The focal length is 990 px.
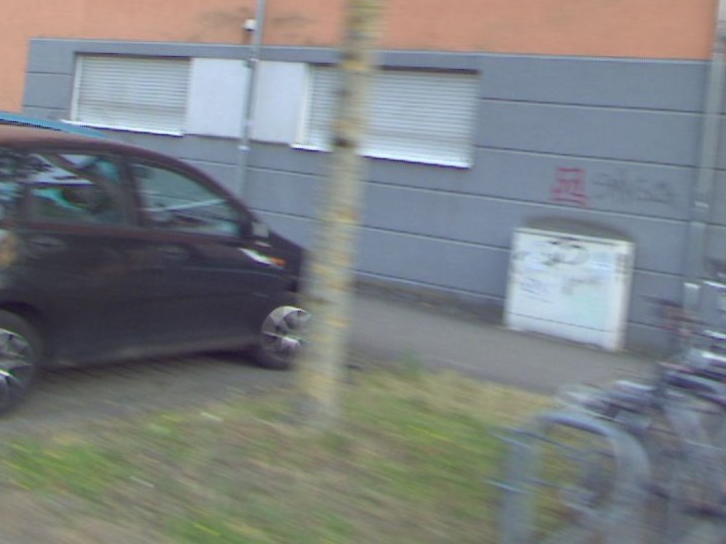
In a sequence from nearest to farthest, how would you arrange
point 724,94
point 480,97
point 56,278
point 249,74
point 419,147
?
point 56,278
point 724,94
point 480,97
point 419,147
point 249,74

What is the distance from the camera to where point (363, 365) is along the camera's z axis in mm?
7362

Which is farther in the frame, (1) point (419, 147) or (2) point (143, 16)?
(2) point (143, 16)

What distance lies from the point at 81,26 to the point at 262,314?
30.0ft

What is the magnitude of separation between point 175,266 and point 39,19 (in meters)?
10.4

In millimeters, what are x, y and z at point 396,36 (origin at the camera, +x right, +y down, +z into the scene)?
(390, -2561, 11036)

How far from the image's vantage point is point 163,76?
45.2 ft

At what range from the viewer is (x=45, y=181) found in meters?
6.66

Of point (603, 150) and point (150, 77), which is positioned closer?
point (603, 150)

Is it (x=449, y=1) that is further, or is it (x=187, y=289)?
(x=449, y=1)

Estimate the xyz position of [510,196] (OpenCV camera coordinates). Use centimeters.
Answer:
(156, -76, 1031)

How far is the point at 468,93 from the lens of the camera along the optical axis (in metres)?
10.8

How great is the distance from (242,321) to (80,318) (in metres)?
1.39

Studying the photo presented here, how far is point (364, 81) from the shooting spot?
4.69 metres

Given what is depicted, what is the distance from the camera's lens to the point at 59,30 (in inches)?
588

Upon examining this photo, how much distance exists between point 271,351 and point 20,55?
10.2 m

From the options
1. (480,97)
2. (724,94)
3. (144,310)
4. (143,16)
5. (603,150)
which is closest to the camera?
(144,310)

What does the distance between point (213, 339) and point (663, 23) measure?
5.40 m

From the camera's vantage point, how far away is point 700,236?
29.5 feet

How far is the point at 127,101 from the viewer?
14241mm

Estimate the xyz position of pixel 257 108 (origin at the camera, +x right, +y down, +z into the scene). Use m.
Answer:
(-1.31, -1.99, 12.51)

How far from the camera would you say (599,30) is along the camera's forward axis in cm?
965

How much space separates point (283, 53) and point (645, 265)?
534cm
